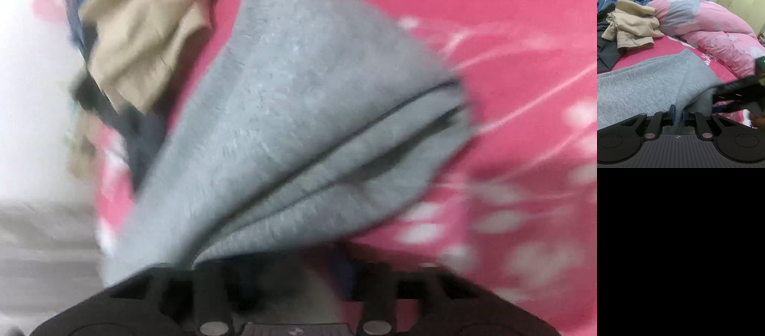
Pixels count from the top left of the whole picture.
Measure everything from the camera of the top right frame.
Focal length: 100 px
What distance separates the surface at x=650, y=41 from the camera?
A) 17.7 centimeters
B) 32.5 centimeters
B
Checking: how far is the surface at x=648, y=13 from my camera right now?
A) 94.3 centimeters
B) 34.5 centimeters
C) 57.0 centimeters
B
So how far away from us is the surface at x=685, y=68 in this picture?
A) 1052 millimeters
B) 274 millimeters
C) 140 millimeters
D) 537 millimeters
B
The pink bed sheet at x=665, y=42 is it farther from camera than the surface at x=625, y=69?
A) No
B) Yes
B
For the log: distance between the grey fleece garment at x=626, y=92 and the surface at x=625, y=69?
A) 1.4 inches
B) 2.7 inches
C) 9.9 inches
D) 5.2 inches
B
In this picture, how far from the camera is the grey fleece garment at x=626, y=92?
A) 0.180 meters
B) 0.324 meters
A
